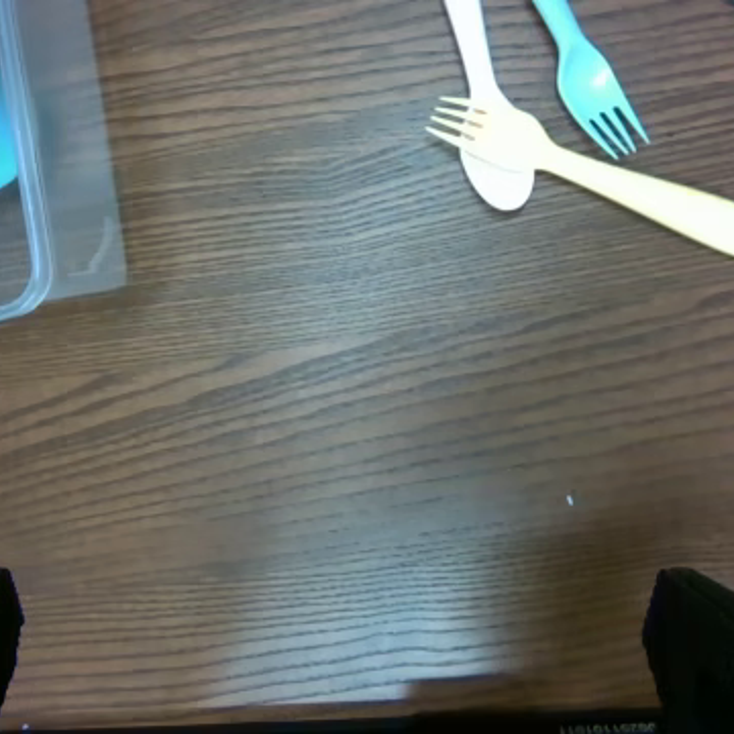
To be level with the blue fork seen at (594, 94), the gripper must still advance 25.0 centimetres.
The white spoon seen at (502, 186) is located 25.4 centimetres from the end effector's fingertips.
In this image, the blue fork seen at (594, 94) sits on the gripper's right.
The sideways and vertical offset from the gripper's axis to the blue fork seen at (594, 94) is 12.1 centimetres right and 5.9 centimetres up.
